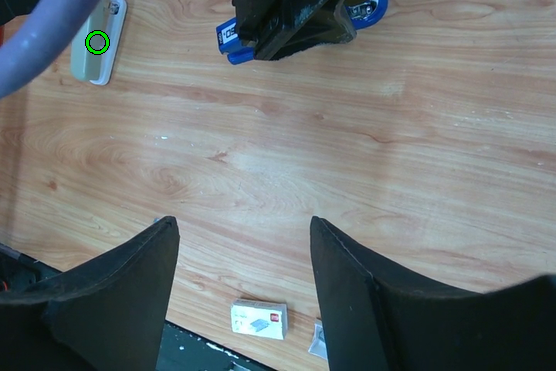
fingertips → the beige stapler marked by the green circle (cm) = 33.1
